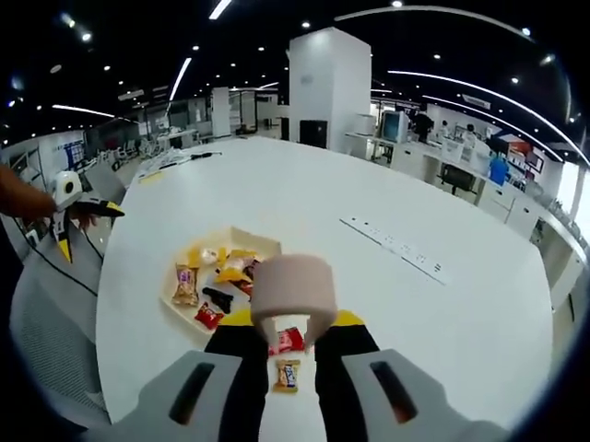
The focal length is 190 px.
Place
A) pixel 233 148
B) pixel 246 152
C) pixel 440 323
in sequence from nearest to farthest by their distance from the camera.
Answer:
pixel 440 323 → pixel 246 152 → pixel 233 148

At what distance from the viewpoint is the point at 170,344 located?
7.42 inches

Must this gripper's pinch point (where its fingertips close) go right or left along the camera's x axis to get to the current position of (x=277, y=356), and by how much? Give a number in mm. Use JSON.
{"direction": "left", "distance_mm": 30}

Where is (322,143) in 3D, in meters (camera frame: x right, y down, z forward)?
(0.441, -1.201, 2.726)

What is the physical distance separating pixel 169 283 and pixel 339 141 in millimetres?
3073

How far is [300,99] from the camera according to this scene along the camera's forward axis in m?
2.848

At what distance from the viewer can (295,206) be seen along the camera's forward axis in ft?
1.721

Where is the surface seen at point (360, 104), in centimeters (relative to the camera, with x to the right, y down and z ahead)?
(116.1, -202.9, 273.3)

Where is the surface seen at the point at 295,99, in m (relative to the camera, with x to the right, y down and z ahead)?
(0.049, -2.174, 2.941)

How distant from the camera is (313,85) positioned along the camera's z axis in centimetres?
251.6

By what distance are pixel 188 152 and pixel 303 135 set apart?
192.2cm

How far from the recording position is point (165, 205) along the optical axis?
1.765 feet

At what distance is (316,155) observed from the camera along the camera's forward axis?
1.071m

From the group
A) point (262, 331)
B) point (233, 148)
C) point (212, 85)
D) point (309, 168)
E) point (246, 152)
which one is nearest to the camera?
point (262, 331)

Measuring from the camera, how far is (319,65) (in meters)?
2.265

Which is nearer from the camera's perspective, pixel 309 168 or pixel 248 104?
pixel 309 168

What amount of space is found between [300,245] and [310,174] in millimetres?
448

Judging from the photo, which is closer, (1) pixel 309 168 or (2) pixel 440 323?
(2) pixel 440 323

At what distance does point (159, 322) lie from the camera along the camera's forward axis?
214 millimetres

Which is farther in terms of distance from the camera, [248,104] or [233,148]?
[248,104]

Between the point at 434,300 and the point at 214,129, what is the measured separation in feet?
22.536

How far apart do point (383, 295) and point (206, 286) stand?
0.276 metres

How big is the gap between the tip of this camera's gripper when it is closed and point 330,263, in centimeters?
22.0

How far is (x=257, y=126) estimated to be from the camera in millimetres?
5739

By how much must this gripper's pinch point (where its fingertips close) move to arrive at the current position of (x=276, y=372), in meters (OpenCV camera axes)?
(-0.030, 0.117, 0.049)

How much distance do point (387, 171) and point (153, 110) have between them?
7.465m

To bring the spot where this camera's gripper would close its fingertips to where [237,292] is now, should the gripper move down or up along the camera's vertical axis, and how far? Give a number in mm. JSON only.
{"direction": "down", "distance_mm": 42}
